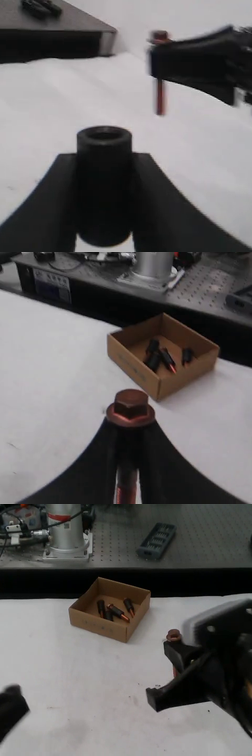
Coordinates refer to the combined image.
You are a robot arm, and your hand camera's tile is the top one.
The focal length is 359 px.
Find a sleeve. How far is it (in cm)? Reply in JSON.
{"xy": [104, 195], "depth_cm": 10.5}
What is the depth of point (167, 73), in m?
0.291
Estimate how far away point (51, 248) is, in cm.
6.7
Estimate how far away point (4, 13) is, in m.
0.832
